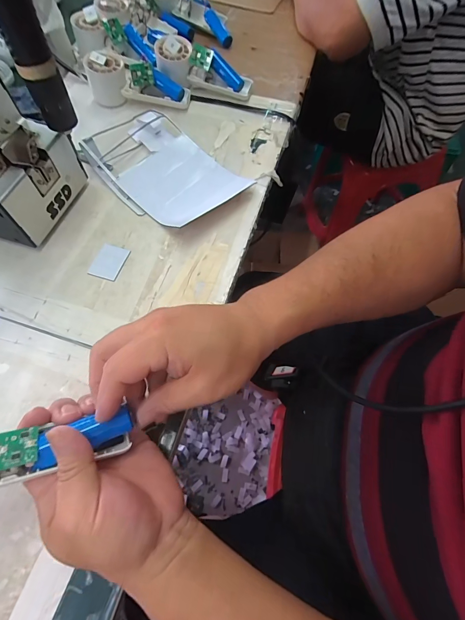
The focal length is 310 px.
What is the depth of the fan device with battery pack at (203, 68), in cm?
50.3
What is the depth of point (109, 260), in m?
0.38
